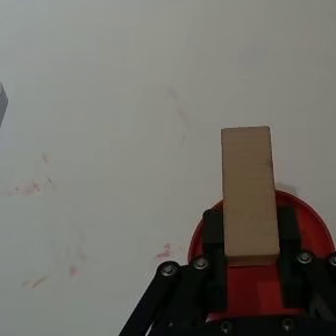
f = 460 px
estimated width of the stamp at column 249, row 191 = 0.7 inches
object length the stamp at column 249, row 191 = 1.9 inches
